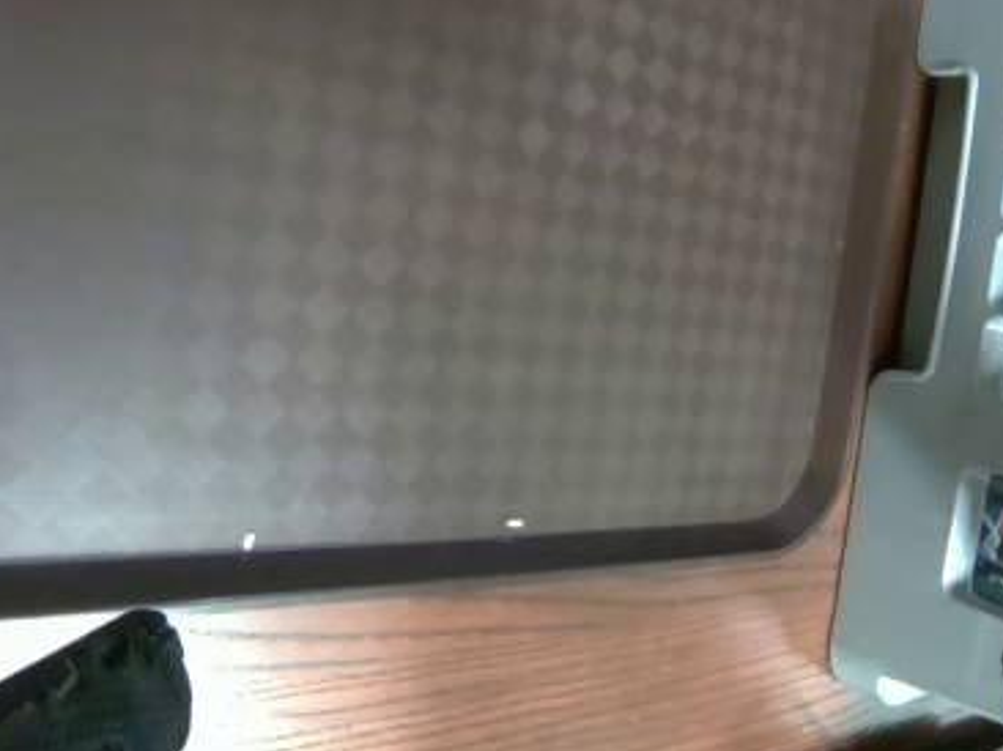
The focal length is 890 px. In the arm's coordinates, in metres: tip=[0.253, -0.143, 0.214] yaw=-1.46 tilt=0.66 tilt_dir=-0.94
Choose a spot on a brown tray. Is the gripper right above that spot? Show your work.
Brown tray: at (305, 185)
Where the gripper would land: (187, 361)
Error right in the image: about 0.038 m
Error up in the image: about 0.055 m
Image right, in the arm's axes = (cos(yaw), sin(yaw)) = (cos(-1.46), sin(-1.46)) = (0.111, -0.994)
Image up, in the arm's axes = (-sin(yaw), cos(yaw)) = (0.994, 0.111)
Move = error right * image right + error up * image up = 0.038 * (0.111, -0.994) + 0.055 * (0.994, 0.111) = (0.059, -0.032) m
Goal = tip + move = (0.253, -0.143) + (0.059, -0.032) = (0.312, -0.175) m
Distance to move = sqrt(0.059^2 + (-0.032)^2) = 0.067 m
Lined up (within 0.02 m)? 0.067 >= 0.02, so no
